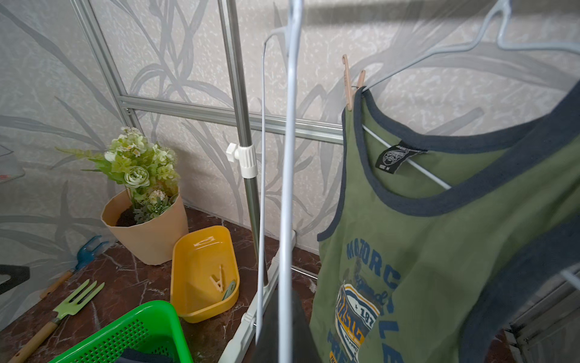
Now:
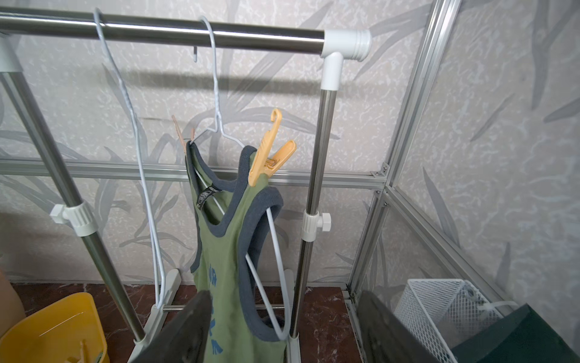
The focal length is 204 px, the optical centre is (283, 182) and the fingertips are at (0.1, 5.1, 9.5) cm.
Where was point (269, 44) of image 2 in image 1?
out of view
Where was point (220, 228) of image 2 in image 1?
[426, 205]
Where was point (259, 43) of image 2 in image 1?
out of view
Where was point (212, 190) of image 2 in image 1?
[406, 150]
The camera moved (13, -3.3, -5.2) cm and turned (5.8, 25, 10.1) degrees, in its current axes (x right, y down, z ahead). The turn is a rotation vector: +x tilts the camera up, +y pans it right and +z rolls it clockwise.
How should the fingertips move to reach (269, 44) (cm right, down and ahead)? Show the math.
In image 1: out of view, so can't triangulate
Depth by eye ≈ 21.1 cm
Right of the camera ≈ -1.5 cm
Down from the camera ≈ -13.4 cm
From the fingertips = (right, down, depth) - fingertips = (-1.5, -13.4, 21.1) - (0.1, 5.1, 9.5) = (-1.6, -18.5, 11.6) cm
Between the fingers? no
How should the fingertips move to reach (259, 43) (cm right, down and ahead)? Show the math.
In image 1: out of view, so can't triangulate
Depth by eye ≈ 21.1 cm
Right of the camera ≈ -2.5 cm
Down from the camera ≈ -13.4 cm
From the fingertips = (right, down, depth) - fingertips = (-2.5, -13.4, 21.1) - (0.1, 5.1, 9.5) = (-2.6, -18.5, 11.6) cm
Between the fingers? no
